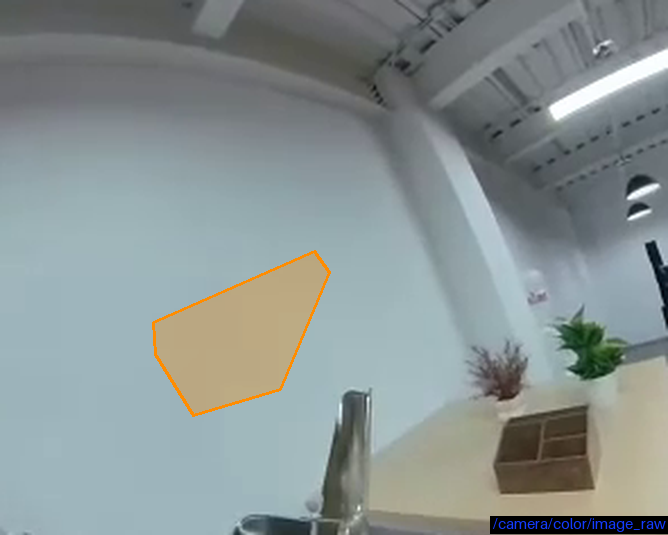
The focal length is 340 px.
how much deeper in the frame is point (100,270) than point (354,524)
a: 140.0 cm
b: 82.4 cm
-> b
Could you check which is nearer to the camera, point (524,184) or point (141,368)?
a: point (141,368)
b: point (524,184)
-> a
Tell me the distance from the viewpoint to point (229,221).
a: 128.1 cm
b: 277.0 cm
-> a
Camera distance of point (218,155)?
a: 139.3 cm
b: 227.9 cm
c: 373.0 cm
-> a
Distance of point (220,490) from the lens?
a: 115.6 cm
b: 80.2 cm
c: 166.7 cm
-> b
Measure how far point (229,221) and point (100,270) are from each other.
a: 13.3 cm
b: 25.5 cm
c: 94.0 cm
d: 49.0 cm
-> d
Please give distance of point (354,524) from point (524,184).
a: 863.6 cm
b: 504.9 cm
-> b
